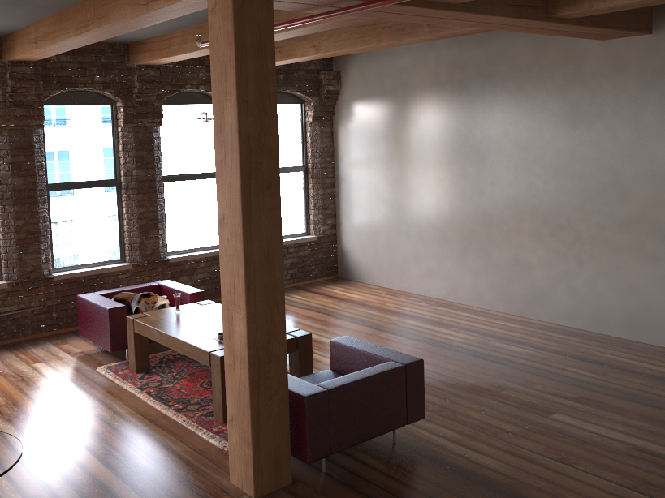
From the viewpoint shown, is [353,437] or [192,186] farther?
[192,186]

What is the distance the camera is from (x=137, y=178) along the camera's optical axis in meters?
8.87

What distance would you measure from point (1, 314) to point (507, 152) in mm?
6032

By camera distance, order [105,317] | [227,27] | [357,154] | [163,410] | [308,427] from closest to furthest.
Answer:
1. [227,27]
2. [308,427]
3. [163,410]
4. [105,317]
5. [357,154]

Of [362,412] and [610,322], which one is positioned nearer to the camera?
[362,412]

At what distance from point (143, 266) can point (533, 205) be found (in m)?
4.79

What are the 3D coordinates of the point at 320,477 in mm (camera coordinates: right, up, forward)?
(-80, -1488, 4826)

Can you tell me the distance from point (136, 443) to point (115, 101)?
4793 mm

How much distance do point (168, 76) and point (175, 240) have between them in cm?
214

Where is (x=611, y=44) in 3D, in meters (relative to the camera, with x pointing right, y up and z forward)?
(2.83, 2.08, 7.21)

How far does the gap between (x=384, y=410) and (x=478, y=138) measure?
4.61 m

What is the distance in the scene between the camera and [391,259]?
1016 centimetres

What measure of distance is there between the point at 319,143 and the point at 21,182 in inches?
169

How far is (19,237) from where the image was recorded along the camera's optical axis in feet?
26.4

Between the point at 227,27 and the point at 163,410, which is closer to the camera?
the point at 227,27

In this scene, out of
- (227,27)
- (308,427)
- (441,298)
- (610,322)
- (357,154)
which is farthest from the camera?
(357,154)

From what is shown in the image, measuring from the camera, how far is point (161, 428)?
5676 millimetres

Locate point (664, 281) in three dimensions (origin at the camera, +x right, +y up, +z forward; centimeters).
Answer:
(327, -32, 717)

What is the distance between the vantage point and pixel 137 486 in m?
4.78

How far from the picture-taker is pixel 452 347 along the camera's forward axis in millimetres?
7474

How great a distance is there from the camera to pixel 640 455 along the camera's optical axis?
5.00 m

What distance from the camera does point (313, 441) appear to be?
4662 mm

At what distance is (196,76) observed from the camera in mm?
9169
